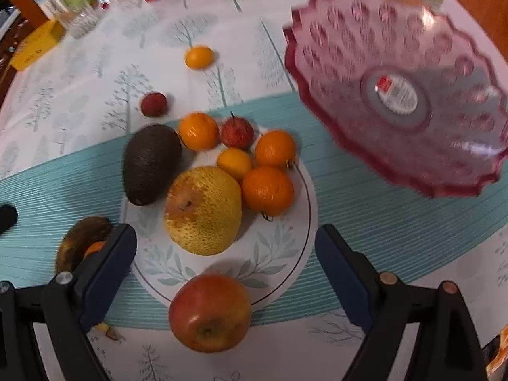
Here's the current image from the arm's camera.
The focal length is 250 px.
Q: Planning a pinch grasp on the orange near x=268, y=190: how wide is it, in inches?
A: approximately 1.6 in
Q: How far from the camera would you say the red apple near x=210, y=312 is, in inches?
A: approximately 5.8 in
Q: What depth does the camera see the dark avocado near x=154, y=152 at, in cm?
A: approximately 21.7 cm
